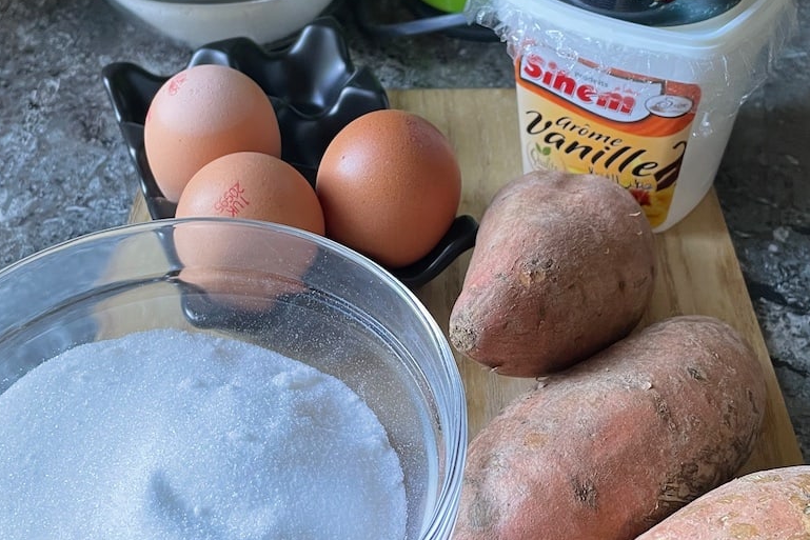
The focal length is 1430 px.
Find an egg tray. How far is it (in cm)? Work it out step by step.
Location: (299, 108)
Endpoints: (109, 63), (476, 223)
Size in the image = sqrt((476 - 109)^2 + (223 - 63)^2) = 400 px
True size ≈ 14.6 cm
Depth = focal length * true size / size in the image = 1430 * 14.6 / 400 = 52.2 cm
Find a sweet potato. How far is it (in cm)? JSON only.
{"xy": [603, 457], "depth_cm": 38.8}
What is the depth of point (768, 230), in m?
0.515
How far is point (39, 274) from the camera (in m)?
0.447
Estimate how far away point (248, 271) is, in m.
0.457
